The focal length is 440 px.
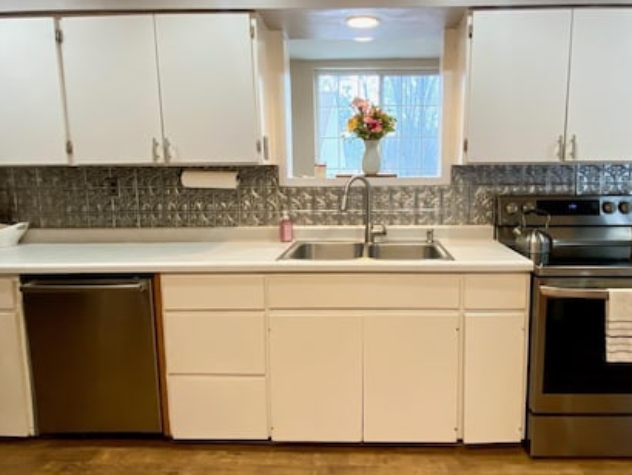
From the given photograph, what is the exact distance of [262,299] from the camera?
2066 millimetres

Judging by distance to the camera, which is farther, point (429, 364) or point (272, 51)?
point (272, 51)

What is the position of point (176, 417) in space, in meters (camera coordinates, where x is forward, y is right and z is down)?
(2.20, -0.64, 0.85)

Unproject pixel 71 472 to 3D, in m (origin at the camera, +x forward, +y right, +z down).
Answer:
(2.12, -1.06, 1.03)

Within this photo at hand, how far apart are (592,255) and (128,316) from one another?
2375mm

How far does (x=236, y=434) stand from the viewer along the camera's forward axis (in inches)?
85.6

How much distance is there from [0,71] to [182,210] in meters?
1.10

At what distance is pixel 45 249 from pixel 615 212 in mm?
3110

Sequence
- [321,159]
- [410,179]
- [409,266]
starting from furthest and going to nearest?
1. [321,159]
2. [410,179]
3. [409,266]

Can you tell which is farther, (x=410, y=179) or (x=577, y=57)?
(x=410, y=179)

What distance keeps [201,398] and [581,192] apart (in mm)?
2319

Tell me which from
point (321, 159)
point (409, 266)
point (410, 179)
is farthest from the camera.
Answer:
point (321, 159)

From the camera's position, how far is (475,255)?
2069 millimetres

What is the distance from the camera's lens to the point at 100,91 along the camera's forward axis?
2.31 m

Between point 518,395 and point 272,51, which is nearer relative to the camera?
point 518,395

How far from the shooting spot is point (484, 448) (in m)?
2.05

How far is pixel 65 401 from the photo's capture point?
2.26m

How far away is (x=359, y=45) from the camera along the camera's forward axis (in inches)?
175

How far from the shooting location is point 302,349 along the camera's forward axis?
206cm

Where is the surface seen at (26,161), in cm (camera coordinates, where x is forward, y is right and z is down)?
(242, -147, -40)

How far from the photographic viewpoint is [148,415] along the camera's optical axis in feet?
7.24

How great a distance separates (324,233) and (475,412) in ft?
4.03

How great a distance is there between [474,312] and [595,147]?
106 centimetres
